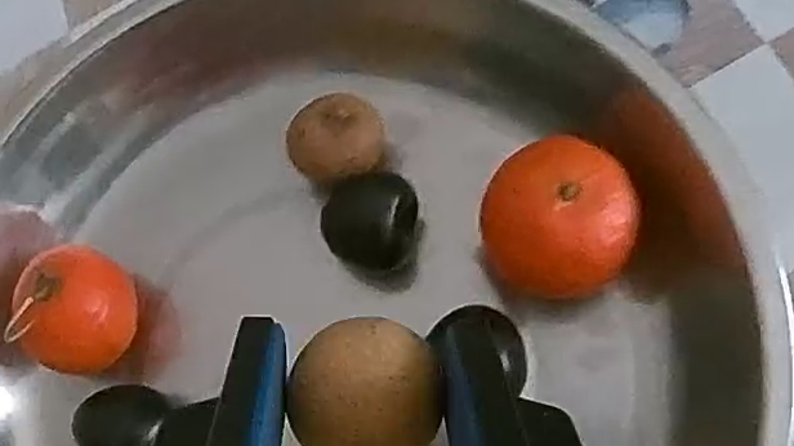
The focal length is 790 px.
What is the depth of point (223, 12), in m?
0.23
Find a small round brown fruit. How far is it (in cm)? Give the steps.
Pixel: (340, 133)
Edges: (286, 151), (382, 123)
Apparent size = sqrt((382 - 286)**2 + (151 - 123)**2) = 100 px
True size ~ 2.7 cm
Distance = focal length * true size / apparent size = 790 * 2.7 / 100 = 21.3 cm
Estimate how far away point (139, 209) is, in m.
0.24
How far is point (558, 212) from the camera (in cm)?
18.1
